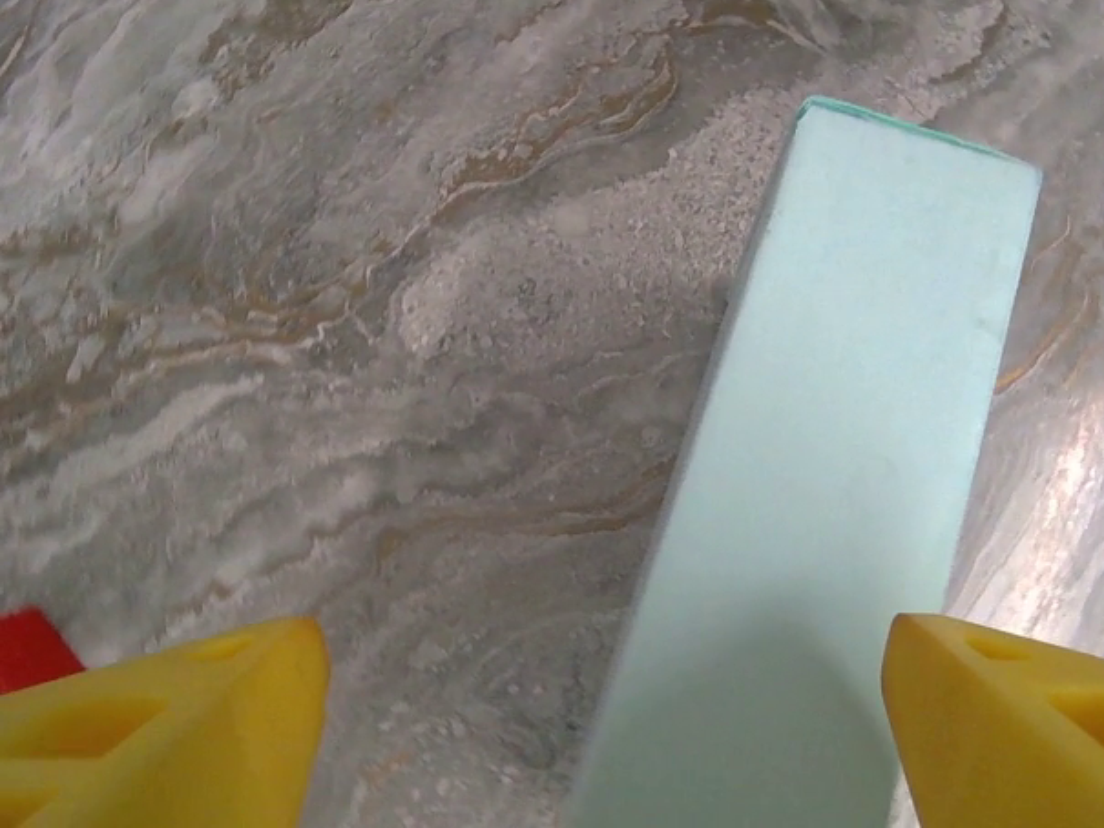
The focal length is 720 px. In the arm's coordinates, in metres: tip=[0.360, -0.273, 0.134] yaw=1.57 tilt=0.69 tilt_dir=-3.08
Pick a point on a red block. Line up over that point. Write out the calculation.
Red block: at (33, 653)
Spot straight below the gripper: (607, 650)
Offset right in the picture ~ -0.165 m
Offset up in the picture ~ -0.011 m
Picture right, in the arm's axes = (cos(yaw), sin(yaw)) = (cos(1.57), sin(1.57)) = (0.001, 1.000)
Picture up, in the arm's axes = (-sin(yaw), cos(yaw)) = (-1.000, 0.001)
Move = offset right * picture right + offset up * picture up = -0.165 * (0.001, 1.000) + (-0.011) * (-1.000, 0.001) = (0.011, -0.165) m
Target = tip + move = (0.360, -0.273) + (0.011, -0.165) = (0.371, -0.438) m
Distance to move = sqrt(0.011**2 + (-0.165)**2) = 0.165 m
Lined up already (within 0.02 m)? 0.165 >= 0.02, so no
